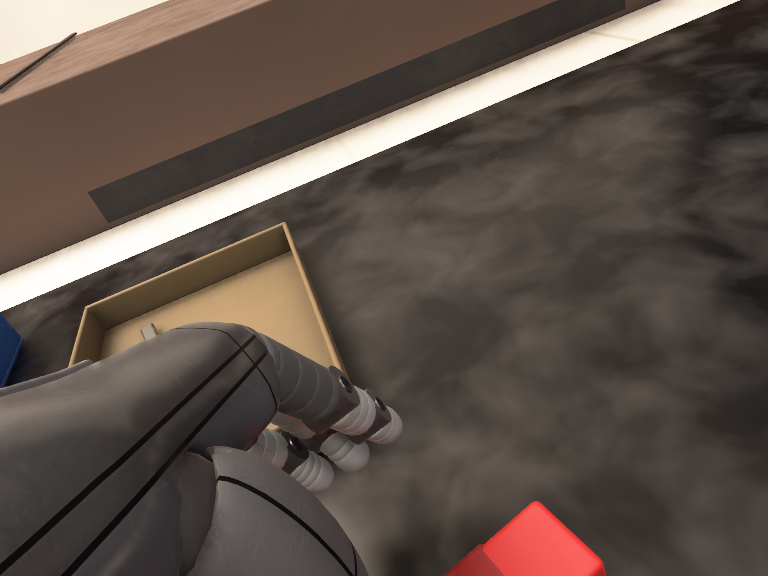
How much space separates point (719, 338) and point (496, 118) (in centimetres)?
29.4

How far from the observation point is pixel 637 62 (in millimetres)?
472

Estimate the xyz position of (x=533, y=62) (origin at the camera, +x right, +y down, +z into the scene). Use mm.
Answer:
(157, -236, 590)

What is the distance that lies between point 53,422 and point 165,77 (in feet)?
1.733

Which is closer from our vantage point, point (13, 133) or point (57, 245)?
point (13, 133)

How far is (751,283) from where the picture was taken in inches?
9.50

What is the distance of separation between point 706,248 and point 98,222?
1.743 feet

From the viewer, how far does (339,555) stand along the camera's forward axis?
78 millimetres

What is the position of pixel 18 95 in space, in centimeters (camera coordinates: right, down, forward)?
(-32.6, -17.1, 50.1)

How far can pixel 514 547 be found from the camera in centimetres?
15.8

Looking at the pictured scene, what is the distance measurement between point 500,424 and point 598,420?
3.6cm

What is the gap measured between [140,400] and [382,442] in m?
0.113

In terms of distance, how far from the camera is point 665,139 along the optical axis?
0.358 metres

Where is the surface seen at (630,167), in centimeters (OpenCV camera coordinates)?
(15.1, -7.4, 34.4)

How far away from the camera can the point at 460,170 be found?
0.410 meters

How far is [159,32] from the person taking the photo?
576 millimetres

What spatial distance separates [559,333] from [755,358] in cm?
7.3

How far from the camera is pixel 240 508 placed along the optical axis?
0.071m

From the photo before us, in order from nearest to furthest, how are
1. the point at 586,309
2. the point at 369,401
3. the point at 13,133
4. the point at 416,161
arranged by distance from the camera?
the point at 369,401
the point at 586,309
the point at 416,161
the point at 13,133

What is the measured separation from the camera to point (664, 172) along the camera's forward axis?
32.9cm

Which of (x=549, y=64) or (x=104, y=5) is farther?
(x=104, y=5)

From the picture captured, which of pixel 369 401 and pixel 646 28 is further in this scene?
pixel 646 28

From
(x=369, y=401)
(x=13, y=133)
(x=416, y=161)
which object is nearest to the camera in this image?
(x=369, y=401)
